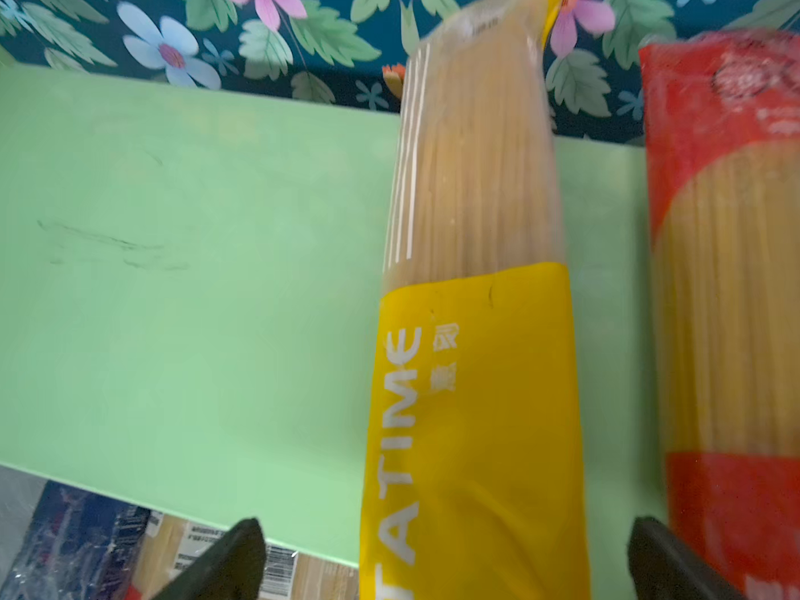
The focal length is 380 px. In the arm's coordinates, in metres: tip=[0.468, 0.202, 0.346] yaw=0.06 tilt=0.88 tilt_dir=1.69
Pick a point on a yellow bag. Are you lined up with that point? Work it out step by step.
Yellow bag: pixel (469, 403)
Going straight down, the gripper lands at: (440, 532)
Gap right in the picture ≈ 0.010 m
Gap up in the picture ≈ 0.032 m
Picture right, in the arm's axes = (cos(yaw), sin(yaw)) = (cos(0.06), sin(0.06)) = (0.998, 0.060)
Picture up, in the arm's axes = (-sin(yaw), cos(yaw)) = (-0.060, 0.998)
Move = gap right × picture right + gap up × picture up = 0.010 × (0.998, 0.060) + 0.032 × (-0.060, 0.998) = (0.008, 0.033) m
Goal = tip + move = (0.468, 0.202) + (0.008, 0.033) = (0.476, 0.235) m
Length of the move = √(0.008² + 0.033²) = 0.034 m
Lined up (within 0.02 m)? 0.034 ≥ 0.02, so no
